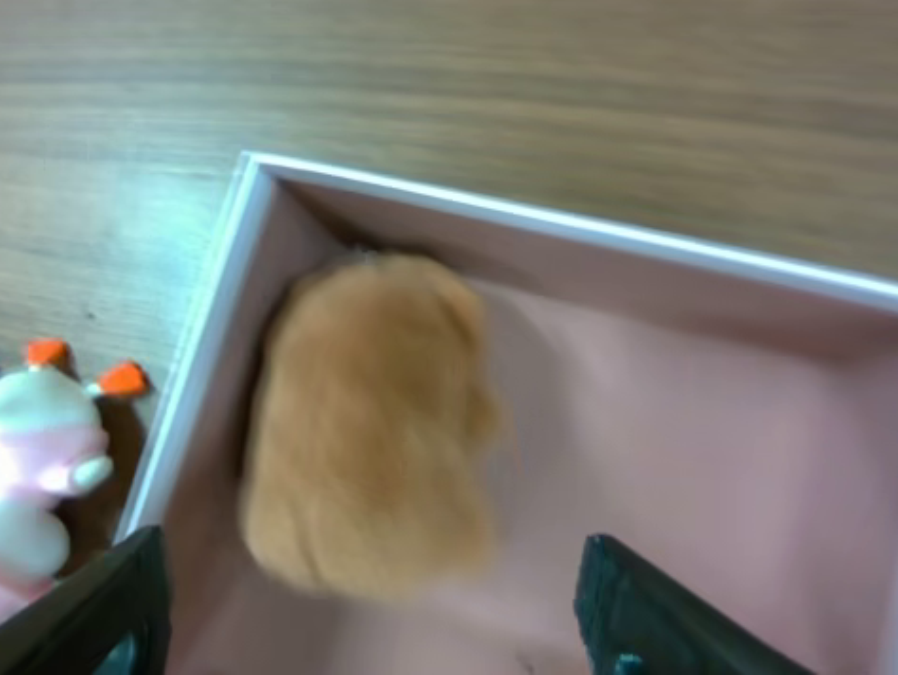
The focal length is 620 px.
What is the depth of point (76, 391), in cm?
26.6
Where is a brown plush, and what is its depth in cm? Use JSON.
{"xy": [364, 507], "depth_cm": 16.6}
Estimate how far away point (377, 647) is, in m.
0.24
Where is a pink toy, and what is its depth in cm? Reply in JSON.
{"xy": [27, 437], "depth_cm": 24.6}
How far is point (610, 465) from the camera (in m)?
0.23
